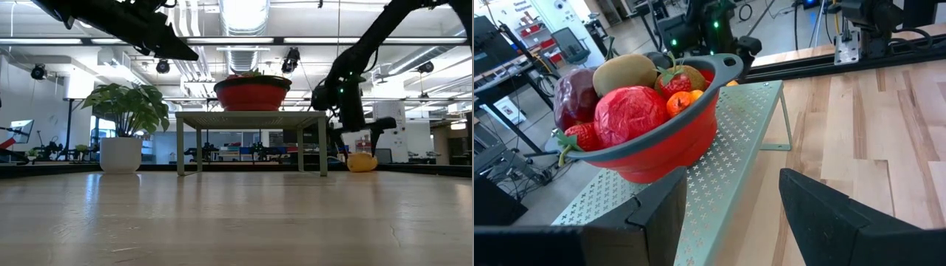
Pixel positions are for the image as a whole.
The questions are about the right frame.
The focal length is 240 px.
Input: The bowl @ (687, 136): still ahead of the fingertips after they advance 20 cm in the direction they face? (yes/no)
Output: no
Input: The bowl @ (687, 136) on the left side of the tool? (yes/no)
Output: yes
